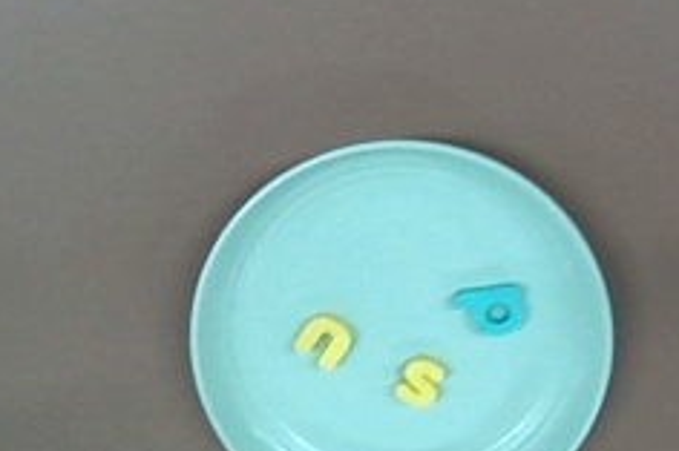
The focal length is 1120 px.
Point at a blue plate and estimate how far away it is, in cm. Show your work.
Pixel: (401, 308)
Edges: (191, 338), (611, 338)
Span in pixels = 611 - 191 = 420 px
True span: about 19.8 cm
Depth = focal length * true span / span in pixels = 1120 * 19.8 / 420 = 52.8 cm
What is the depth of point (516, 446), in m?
0.552
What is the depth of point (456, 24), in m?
0.512
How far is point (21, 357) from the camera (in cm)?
55.1
